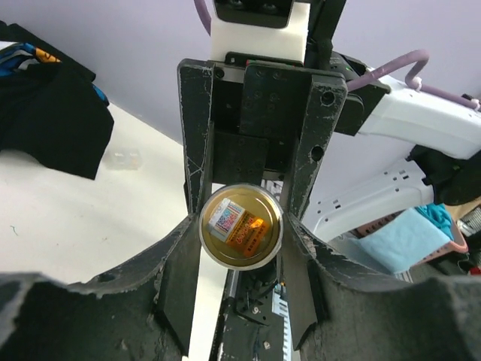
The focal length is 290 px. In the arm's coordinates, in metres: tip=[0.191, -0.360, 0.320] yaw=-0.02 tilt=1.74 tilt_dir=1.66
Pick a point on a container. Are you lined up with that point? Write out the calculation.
Container: at (241, 229)
Where the gripper would land if lowered vertically: (240, 217)
Gap right in the image ~ -0.003 m
Gap up in the image ~ -0.013 m
Image right, in the arm's axes = (cos(yaw), sin(yaw)) = (cos(-0.02), sin(-0.02)) = (1.000, -0.020)
Image up, in the arm's axes = (-sin(yaw), cos(yaw)) = (0.020, 1.000)
Move = gap right * image right + gap up * image up = -0.003 * (1.000, -0.020) + (-0.013) * (0.020, 1.000) = (-0.003, -0.013) m
Goal = tip + move = (0.191, -0.360) + (-0.003, -0.013) = (0.188, -0.373) m
Distance to move = sqrt((-0.003)**2 + (-0.013)**2) = 0.013 m
Lined up (within 0.02 m)? 0.013 < 0.02, so yes
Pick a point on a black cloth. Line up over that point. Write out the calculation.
Black cloth: at (55, 119)
Where the gripper would land if lowered vertically: (240, 217)
Gap right in the image ~ -0.197 m
Gap up in the image ~ 0.311 m
Image right, in the arm's axes = (cos(yaw), sin(yaw)) = (cos(-0.02), sin(-0.02)) = (1.000, -0.020)
Image up, in the arm's axes = (-sin(yaw), cos(yaw)) = (0.020, 1.000)
Move = gap right * image right + gap up * image up = -0.197 * (1.000, -0.020) + 0.311 * (0.020, 1.000) = (-0.191, 0.315) m
Goal = tip + move = (0.191, -0.360) + (-0.191, 0.315) = (0.000, -0.045) m
Distance to move = sqrt((-0.191)**2 + 0.315**2) = 0.368 m
Lined up before moving (within 0.02 m)? 0.368 >= 0.02, so no
